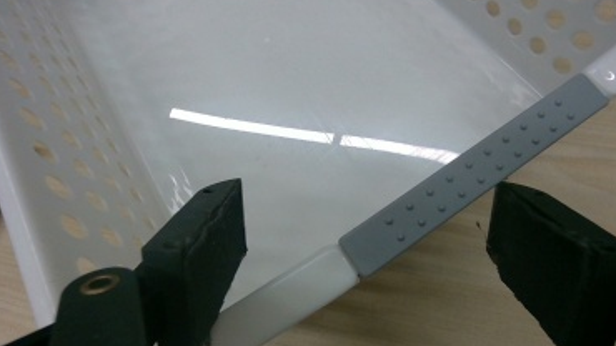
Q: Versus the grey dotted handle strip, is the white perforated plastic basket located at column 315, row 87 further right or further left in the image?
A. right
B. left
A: B. left
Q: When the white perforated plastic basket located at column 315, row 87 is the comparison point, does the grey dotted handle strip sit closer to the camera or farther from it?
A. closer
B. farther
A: A. closer
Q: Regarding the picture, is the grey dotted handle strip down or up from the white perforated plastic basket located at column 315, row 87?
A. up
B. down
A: B. down
